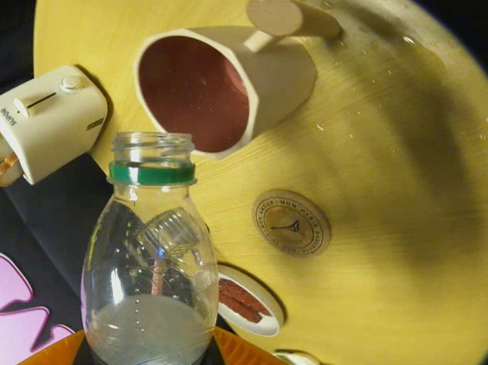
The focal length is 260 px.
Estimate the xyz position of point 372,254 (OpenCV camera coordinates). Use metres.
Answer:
(0.153, 0.080, 0.265)

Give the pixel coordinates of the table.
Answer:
(402, 190)

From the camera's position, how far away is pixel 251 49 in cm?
12.6

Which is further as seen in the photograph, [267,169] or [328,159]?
[267,169]

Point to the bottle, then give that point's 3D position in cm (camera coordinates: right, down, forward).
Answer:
(148, 279), at (-3.1, 3.8, 8.1)

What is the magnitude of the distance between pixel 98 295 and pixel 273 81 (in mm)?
152

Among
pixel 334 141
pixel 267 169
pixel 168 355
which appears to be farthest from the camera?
pixel 267 169

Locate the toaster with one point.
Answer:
(47, 122)

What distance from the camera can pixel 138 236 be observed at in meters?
0.08

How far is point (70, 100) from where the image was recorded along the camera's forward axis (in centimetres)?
30.2

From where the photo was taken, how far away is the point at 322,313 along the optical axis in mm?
385

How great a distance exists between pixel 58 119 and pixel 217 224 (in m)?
0.31

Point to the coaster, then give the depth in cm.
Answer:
[291,223], 31.9 cm

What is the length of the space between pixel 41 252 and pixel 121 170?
0.62 m

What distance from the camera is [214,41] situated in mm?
116

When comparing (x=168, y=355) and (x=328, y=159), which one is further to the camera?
(x=328, y=159)

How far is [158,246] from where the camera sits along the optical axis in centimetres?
8.4

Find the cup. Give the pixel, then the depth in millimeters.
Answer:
(221, 85), 199 millimeters

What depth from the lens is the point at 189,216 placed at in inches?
3.73

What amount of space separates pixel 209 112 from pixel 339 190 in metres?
0.15

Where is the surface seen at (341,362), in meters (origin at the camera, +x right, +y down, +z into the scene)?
(0.259, 0.402, 0.413)

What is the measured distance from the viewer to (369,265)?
10.76 inches
